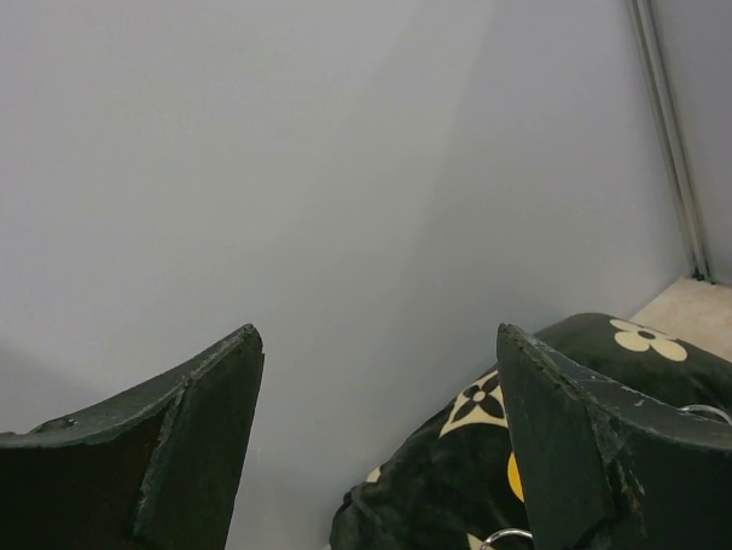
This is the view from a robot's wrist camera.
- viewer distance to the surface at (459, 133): 75 cm
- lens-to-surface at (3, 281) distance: 58 cm
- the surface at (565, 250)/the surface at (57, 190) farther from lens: The surface at (565, 250)
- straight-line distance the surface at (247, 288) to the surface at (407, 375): 32 cm
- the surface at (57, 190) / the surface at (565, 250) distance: 81 cm
